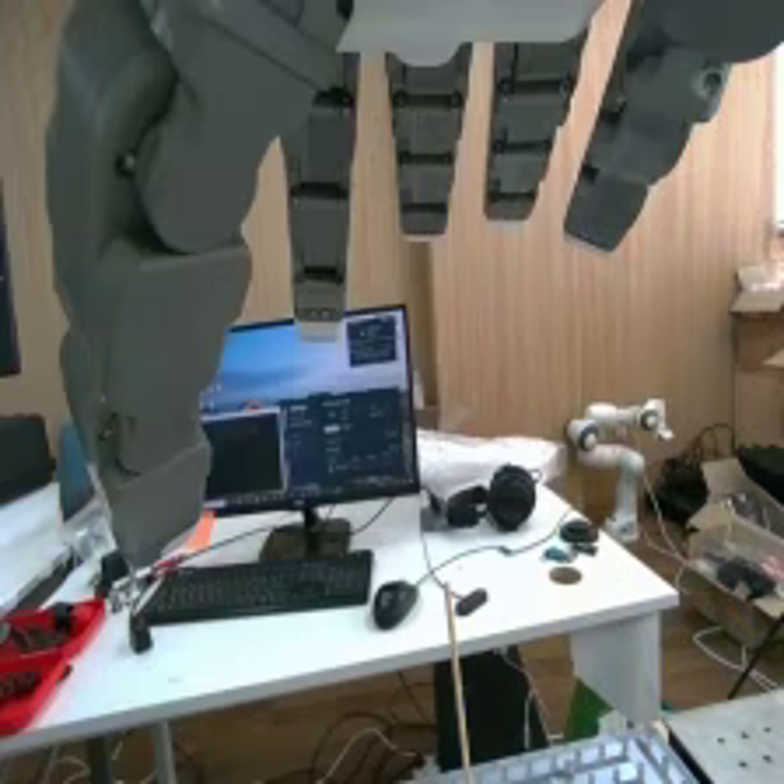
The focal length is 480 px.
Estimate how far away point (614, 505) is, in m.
2.894
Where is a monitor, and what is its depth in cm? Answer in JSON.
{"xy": [288, 421], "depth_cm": 108.2}
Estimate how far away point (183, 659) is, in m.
0.782
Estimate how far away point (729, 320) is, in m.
2.884
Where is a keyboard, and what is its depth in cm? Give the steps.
Position in the image: (323, 582)
Endpoints: (151, 600), (370, 577)
Size in the image = sqrt((370 - 151)**2 + (600 - 577)**2) = 220 px
Physical size ~ 43.2 cm
Distance = focal length * physical size / size in the image = 480 * 43.2 / 220 = 94.3 cm
